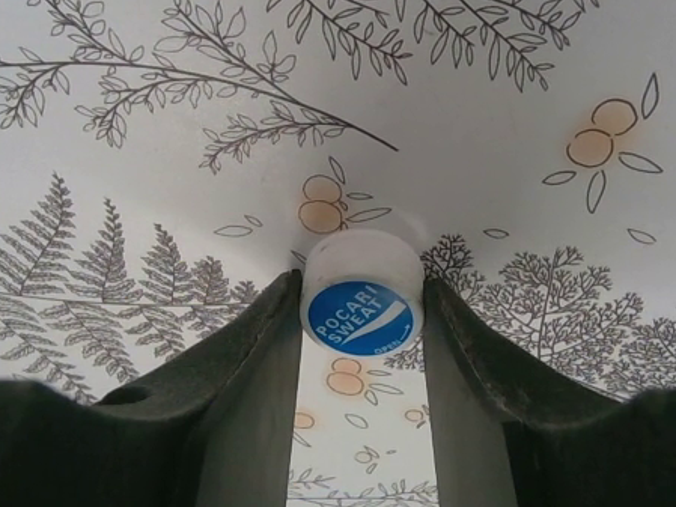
| farther one between point (660, 113) and point (502, 309) | point (502, 309) |
| point (461, 462) camera depth (inches) | 3.5 |
| point (512, 273) distance to camera (inches) | 5.7 |
| direct distance point (512, 273)–point (461, 462) (inches) | 2.6 |
| shallower of point (455, 435) and point (422, 81) | point (455, 435) |
| point (502, 309) to point (143, 312) dist (inches) | 3.8 |
| point (143, 312) camera distance (inches) | 6.6 |
